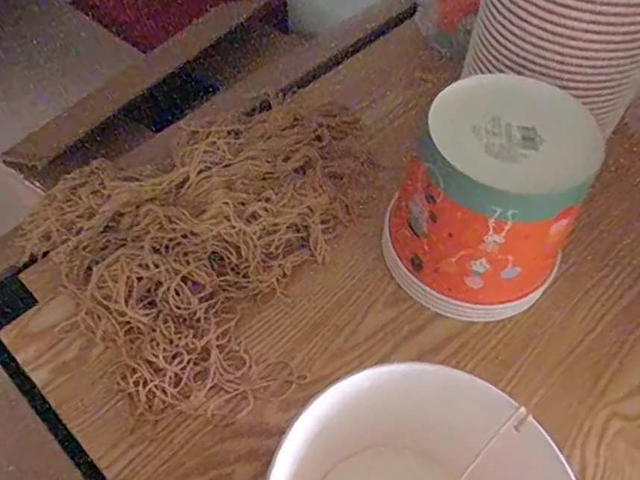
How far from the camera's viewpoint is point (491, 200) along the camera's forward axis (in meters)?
0.373

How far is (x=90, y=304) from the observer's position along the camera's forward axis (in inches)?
17.81

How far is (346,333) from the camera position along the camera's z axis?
1.523 ft

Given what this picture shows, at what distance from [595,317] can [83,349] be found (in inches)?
17.94

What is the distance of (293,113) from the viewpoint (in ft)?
1.961

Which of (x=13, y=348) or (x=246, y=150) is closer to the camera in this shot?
(x=13, y=348)

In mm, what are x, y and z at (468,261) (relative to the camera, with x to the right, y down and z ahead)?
(117, 17, 414)

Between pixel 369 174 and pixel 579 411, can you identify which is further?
pixel 369 174

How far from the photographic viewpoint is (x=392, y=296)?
486 millimetres

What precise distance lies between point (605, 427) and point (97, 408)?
0.409m

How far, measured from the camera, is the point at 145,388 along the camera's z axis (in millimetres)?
419

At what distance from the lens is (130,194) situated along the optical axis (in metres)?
0.477

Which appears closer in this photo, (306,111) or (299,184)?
(299,184)

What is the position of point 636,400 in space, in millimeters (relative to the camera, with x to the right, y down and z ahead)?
(263, 134, 434)

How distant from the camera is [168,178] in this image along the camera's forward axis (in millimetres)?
484

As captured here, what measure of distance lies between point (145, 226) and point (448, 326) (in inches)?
11.31

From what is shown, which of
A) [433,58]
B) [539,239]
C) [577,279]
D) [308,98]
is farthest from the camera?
[433,58]

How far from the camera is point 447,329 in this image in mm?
465

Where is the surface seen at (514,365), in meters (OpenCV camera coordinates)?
(0.167, 0.108, 0.449)

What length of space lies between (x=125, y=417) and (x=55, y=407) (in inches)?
2.48

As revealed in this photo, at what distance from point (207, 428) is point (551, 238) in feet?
1.003

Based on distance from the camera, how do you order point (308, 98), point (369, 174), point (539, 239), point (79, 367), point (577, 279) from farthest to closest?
point (308, 98) → point (369, 174) → point (577, 279) → point (79, 367) → point (539, 239)

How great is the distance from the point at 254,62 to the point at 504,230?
40.2 cm
